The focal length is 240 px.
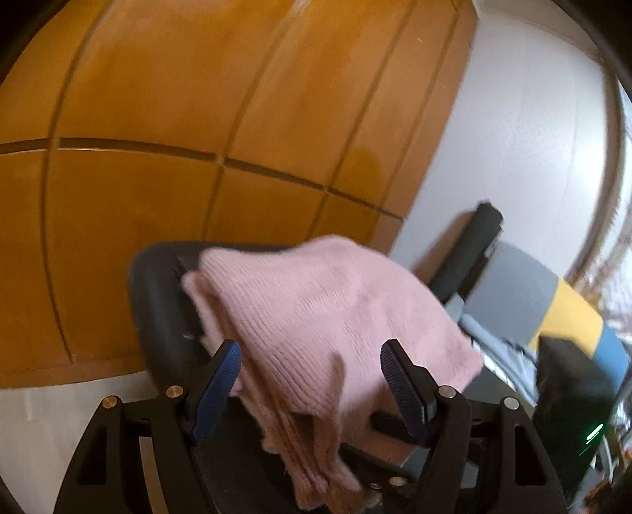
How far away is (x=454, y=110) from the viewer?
1.015m

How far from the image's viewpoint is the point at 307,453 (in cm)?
11.8

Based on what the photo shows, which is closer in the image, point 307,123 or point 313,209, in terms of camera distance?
point 307,123

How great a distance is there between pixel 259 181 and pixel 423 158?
3.145 feet

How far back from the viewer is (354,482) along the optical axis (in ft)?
0.316

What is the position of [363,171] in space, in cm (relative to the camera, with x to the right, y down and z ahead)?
(18.6, -37.1, 79.4)

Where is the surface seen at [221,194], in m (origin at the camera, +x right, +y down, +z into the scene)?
(-0.199, -0.180, 0.493)

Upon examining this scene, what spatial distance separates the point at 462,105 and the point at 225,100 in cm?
141.0

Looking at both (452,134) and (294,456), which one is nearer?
(294,456)

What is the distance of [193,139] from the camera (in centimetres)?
37.4

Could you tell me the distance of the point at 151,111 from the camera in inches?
11.13

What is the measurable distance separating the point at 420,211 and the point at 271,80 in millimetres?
1121

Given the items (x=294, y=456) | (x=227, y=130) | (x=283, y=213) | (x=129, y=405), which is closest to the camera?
(x=129, y=405)

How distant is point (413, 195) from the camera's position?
1.199 metres

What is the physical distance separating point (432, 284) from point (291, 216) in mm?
737

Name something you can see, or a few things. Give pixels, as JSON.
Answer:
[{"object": "dark chair seat", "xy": [158, 316]}]

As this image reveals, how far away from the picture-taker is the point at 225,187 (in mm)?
490

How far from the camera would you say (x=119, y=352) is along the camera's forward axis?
497 millimetres
